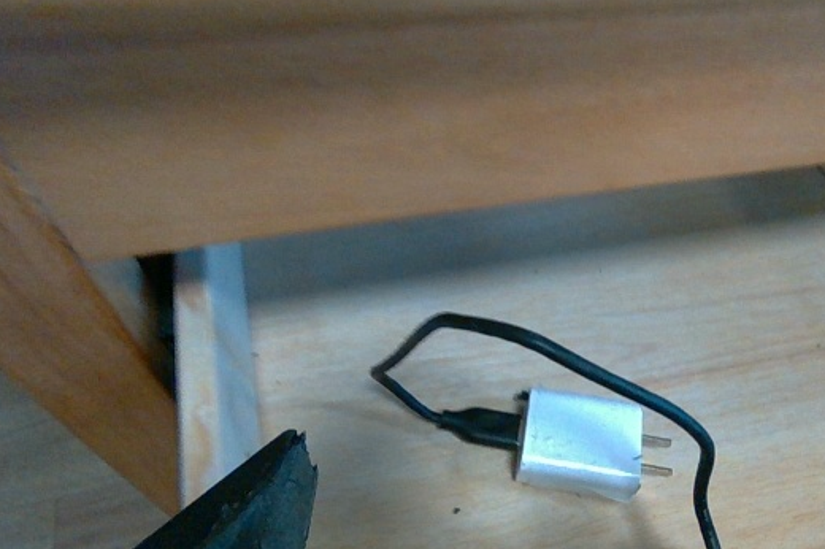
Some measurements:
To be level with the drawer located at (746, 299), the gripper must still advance 22.4 centimeters.
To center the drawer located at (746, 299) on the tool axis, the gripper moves 12.1 centimeters right and 8.4 centimeters down.
